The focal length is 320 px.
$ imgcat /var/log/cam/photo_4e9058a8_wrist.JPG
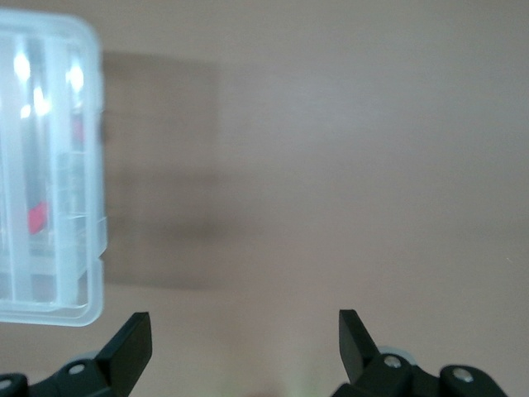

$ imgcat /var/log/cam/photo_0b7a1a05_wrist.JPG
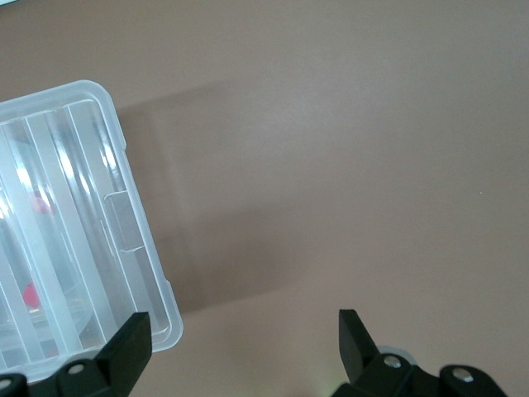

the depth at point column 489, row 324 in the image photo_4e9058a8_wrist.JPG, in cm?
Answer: Relative to the camera, point column 489, row 324 in the image photo_4e9058a8_wrist.JPG sits at a depth of 64.9 cm.
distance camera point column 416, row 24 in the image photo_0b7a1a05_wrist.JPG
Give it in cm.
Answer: The depth at point column 416, row 24 in the image photo_0b7a1a05_wrist.JPG is 57.7 cm.
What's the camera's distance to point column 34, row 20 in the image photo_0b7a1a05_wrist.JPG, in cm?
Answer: The distance from the camera to point column 34, row 20 in the image photo_0b7a1a05_wrist.JPG is 57.7 cm.
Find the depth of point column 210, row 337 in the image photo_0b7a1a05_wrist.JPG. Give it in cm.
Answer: The range from the camera to point column 210, row 337 in the image photo_0b7a1a05_wrist.JPG is 66.3 cm.
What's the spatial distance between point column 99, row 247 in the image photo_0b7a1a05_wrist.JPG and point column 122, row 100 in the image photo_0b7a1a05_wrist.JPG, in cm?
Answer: A straight line from point column 99, row 247 in the image photo_0b7a1a05_wrist.JPG to point column 122, row 100 in the image photo_0b7a1a05_wrist.JPG would be 27.4 cm long.
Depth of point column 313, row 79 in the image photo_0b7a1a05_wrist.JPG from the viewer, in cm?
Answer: From the lens, point column 313, row 79 in the image photo_0b7a1a05_wrist.JPG is about 59.1 cm away.
